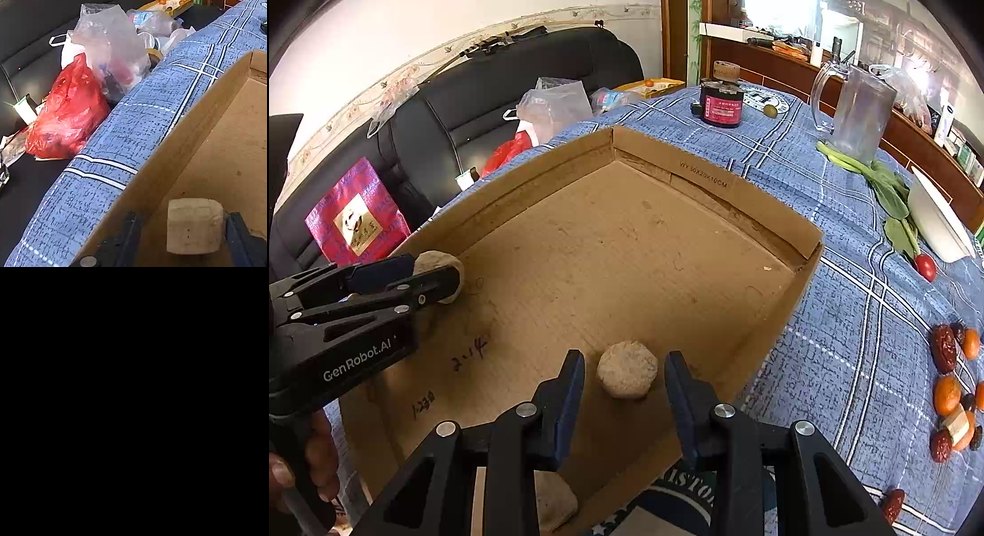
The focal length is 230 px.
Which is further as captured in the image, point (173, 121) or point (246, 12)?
point (246, 12)

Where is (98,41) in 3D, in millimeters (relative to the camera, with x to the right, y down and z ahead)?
(-109, -258, 595)

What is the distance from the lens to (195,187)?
0.15 metres

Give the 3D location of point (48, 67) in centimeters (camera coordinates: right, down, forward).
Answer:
(-34.7, -26.5, 83.0)

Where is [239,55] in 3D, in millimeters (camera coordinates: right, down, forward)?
(130, -104, 253)

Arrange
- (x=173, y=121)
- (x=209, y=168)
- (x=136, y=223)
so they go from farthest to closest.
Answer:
(x=173, y=121), (x=209, y=168), (x=136, y=223)

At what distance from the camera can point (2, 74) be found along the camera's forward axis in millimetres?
726

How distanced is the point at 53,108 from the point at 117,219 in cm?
48.1

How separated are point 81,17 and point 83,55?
0.11 m

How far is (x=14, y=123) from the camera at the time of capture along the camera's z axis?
77.7cm

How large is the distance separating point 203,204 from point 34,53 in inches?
34.67

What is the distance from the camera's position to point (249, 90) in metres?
0.22

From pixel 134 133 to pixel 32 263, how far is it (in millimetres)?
132

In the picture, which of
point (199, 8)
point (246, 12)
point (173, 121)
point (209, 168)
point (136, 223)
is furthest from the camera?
point (199, 8)

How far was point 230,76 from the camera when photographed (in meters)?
0.19

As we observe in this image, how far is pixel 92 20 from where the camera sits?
0.56 meters

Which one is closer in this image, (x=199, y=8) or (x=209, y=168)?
(x=209, y=168)

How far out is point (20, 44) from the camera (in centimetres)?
74.8

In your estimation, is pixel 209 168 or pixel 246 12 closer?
pixel 209 168

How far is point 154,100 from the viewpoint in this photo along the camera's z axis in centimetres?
21.7

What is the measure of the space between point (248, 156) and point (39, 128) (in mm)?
521

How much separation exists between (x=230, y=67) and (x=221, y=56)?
0.259 feet

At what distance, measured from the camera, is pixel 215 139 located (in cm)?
17.9
